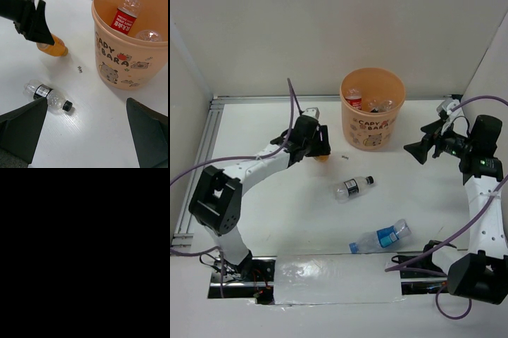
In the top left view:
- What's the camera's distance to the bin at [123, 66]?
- The depth is 32.8 centimetres.
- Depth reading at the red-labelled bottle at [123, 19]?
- The camera is 37.1 centimetres from the red-labelled bottle at [123, 19].
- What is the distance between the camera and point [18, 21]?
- Estimated at 32.7 centimetres.
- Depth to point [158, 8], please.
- The depth is 36.8 centimetres.
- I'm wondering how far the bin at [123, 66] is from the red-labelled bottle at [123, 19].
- My estimate is 14.5 centimetres.
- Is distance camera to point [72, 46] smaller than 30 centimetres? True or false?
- False
